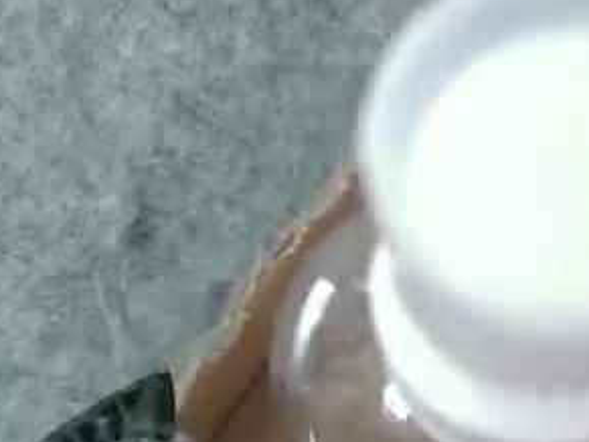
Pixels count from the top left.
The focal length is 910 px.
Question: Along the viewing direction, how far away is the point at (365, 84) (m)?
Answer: Around 0.206 m.

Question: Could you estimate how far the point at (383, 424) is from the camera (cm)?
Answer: Approximately 10.1 cm.

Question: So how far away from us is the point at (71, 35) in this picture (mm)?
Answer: Depth: 207 mm.

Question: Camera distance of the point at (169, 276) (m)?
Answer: The point at (169, 276) sits about 0.190 m away.

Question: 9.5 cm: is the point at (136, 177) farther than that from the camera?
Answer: Yep

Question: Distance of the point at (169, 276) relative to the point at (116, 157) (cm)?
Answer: Approximately 3.0 cm.

